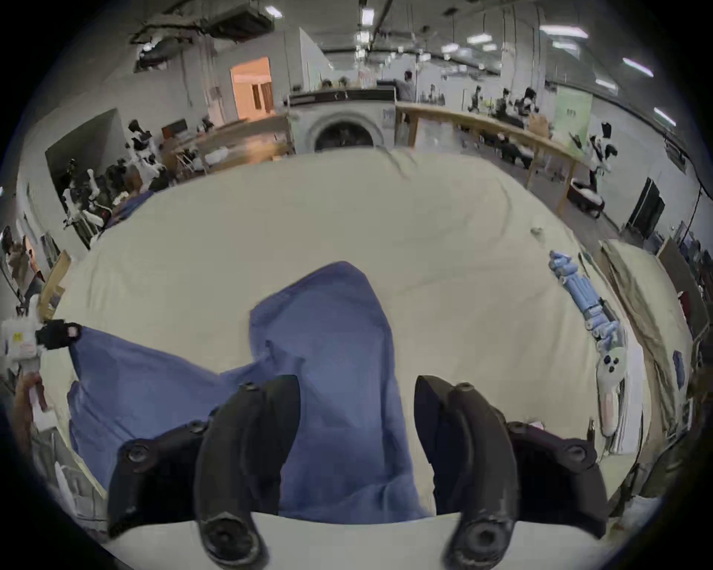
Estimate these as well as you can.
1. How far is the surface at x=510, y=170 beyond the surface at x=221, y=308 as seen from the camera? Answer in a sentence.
How much farther the surface at x=510, y=170 is than the surface at x=221, y=308 from the camera: 2140mm.
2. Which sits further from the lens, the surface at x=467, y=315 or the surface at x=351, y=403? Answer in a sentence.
Of the surface at x=351, y=403 and the surface at x=467, y=315, the camera is farther from the surface at x=467, y=315.
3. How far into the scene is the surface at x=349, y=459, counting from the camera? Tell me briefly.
The surface at x=349, y=459 sits 133mm from the camera.
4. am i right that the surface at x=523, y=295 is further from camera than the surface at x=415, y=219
no
